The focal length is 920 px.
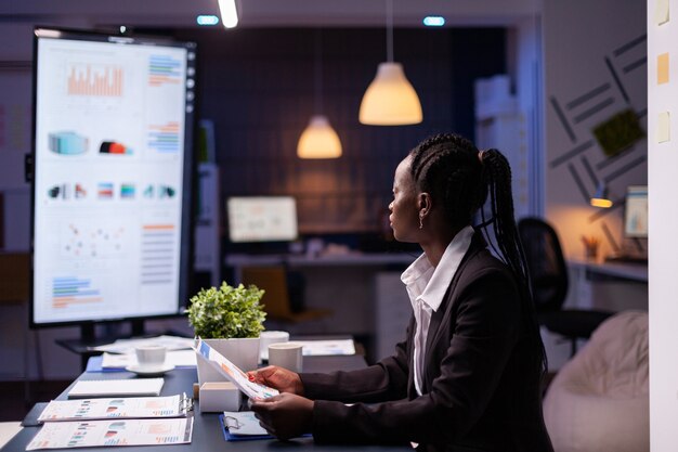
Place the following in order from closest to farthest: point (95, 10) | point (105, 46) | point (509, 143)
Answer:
1. point (105, 46)
2. point (95, 10)
3. point (509, 143)

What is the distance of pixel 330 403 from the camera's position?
1.83 meters

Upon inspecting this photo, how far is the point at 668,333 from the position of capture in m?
2.48

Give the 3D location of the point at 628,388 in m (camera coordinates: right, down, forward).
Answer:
(1.33, 0.75, 4.23)

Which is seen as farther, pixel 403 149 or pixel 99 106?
pixel 403 149

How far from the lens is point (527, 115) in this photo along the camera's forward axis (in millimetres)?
7559

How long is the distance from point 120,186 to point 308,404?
5.85 ft

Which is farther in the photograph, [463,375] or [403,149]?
[403,149]

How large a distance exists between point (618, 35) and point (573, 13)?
15.0 inches

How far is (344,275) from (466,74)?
9.24 ft

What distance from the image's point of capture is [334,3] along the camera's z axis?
6605mm

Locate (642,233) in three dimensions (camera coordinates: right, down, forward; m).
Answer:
(2.15, 0.05, 6.52)

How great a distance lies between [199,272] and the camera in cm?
817

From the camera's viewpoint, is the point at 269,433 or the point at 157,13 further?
the point at 157,13

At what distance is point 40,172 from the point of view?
321 centimetres

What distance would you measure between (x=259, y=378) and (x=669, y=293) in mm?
1130

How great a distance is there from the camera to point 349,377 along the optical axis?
7.34 feet

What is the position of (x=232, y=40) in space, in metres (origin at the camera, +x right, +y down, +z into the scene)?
(-1.10, -1.91, 9.52)

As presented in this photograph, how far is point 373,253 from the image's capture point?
8.04 meters

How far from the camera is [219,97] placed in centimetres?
952

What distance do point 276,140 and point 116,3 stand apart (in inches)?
134

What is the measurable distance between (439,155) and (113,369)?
3.97ft

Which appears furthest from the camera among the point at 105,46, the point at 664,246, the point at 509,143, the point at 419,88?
the point at 419,88
